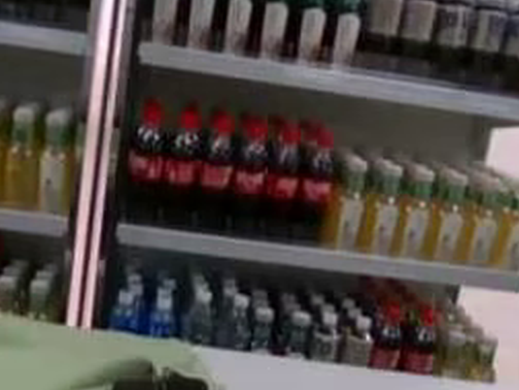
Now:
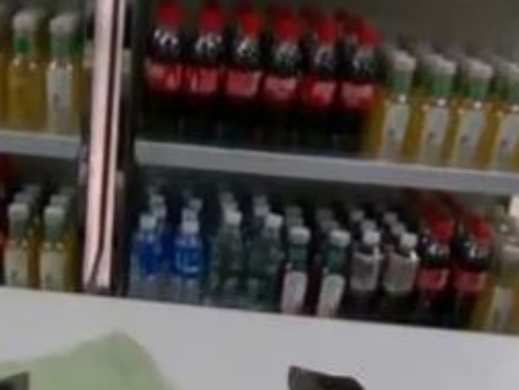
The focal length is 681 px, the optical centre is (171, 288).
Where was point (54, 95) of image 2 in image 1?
[46, 180]
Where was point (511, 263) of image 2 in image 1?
[456, 347]
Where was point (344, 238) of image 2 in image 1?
[306, 319]
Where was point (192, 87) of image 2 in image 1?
[171, 178]
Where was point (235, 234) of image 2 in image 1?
[206, 312]
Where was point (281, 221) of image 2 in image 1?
[248, 302]
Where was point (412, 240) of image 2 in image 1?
[367, 323]
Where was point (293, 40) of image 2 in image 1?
[261, 141]
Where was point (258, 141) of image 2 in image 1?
[228, 228]
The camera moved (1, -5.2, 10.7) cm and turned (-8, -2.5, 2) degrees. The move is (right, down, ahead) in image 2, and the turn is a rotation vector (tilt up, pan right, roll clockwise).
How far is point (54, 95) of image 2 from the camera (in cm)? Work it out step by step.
In image 1: (46, 180)
Lens distortion: small
With the camera's turn undone = (46, 180) rotated by (8, 2.5, -2) degrees = (68, 85)
Parallax in x = 68 - 54 = 14 px
Pixels from centre = 68 - 171 = -103 px
Depth = (focal length × move right - pixels from centre × move ahead) / parallax = (681 × 1 - (-103) × 10.7) / 14 = (681 - (-1102.1)) / 14 = 1783.1 / 14 = 127.4 cm
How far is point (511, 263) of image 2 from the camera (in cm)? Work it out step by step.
In image 1: (456, 347)
Lens distortion: small
With the camera's turn undone = (456, 347) rotated by (8, 2.5, -2) degrees = (491, 241)
Parallax in y = 241 - 263 = -22 px
Pixels from centre = 241 - 288 = -47 px
Depth = (focal length × move down - pixels from centre × move ahead) / parallax = (681 × (-5.2) - (-47) × 10.7) / (-22) = (-3541.2 - (-502.9)) / (-22) = -3038.3 / (-22) = 138.1 cm
